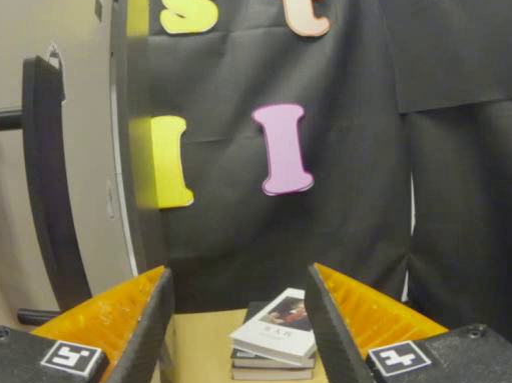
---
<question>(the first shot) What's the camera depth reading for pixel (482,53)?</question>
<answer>Pixel (482,53) is at a depth of 58.7 centimeters.</answer>
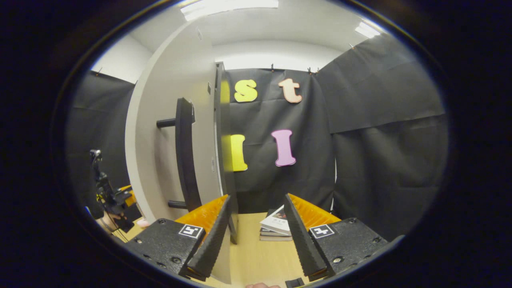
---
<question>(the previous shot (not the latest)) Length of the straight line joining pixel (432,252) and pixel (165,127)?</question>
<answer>The 3D distance between pixel (432,252) and pixel (165,127) comes to 93.8 centimeters.</answer>
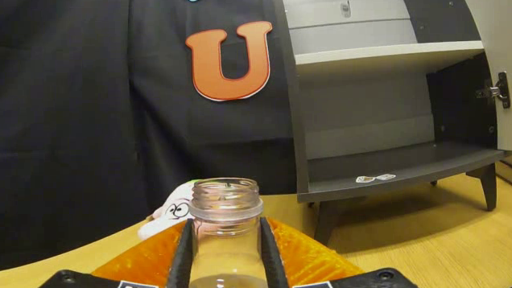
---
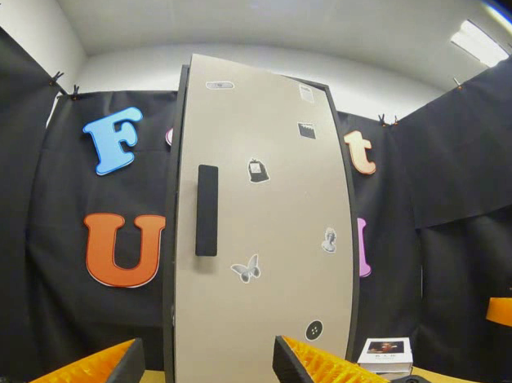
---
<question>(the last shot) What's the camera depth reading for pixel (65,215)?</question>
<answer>The camera is separated from pixel (65,215) by 73.0 centimeters.</answer>
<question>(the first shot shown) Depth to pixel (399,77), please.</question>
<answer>From the look of it, pixel (399,77) is 87.4 centimeters from the camera.</answer>
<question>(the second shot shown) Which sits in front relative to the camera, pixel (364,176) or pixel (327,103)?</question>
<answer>Checking pixel (364,176) against pixel (327,103), the one with less depth is pixel (364,176).</answer>
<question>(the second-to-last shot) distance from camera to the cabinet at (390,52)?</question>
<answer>The scene depth at the cabinet at (390,52) is 28.1 centimeters.</answer>
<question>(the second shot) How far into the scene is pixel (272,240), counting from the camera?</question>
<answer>Measured from the camera, pixel (272,240) is 45.9 centimeters away.</answer>
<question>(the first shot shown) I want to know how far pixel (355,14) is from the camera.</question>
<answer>Looking through the camera, pixel (355,14) is about 85.2 centimeters away.</answer>
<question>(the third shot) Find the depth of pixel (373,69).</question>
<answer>The range from the camera to pixel (373,69) is 37.1 centimeters.</answer>
